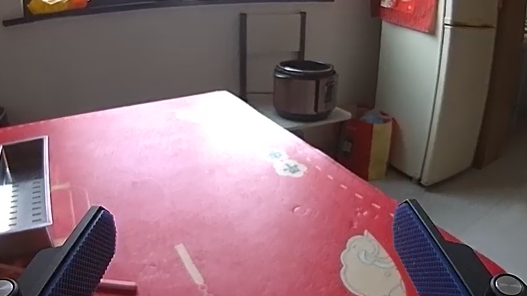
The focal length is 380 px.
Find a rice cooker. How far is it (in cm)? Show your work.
Pixel: (305, 87)
Edge pixels: (273, 90), (336, 90)
Apparent span = 336 - 273 = 63 px
Actual span: about 26.6 cm
Distance = focal length * actual span / apparent span = 380 * 26.6 / 63 = 160.4 cm
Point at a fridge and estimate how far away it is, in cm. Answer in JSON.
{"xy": [434, 76], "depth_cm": 166.9}
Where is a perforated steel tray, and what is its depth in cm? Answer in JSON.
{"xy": [17, 216], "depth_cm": 43.8}
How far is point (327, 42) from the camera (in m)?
1.981
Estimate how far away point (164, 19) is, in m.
1.559
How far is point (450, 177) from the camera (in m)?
1.939
